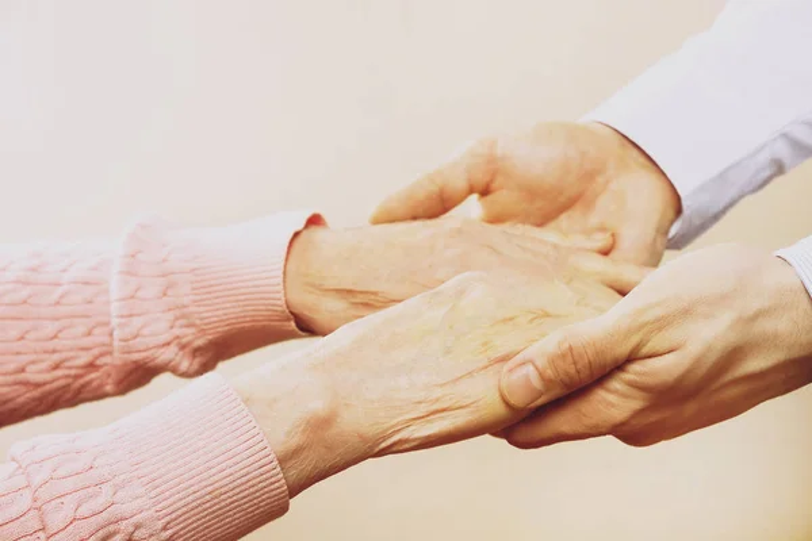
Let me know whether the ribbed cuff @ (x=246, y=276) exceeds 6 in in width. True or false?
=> False.
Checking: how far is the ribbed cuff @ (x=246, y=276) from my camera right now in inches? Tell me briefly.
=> In this image, the depth of the ribbed cuff @ (x=246, y=276) is roughly 22.8 in.
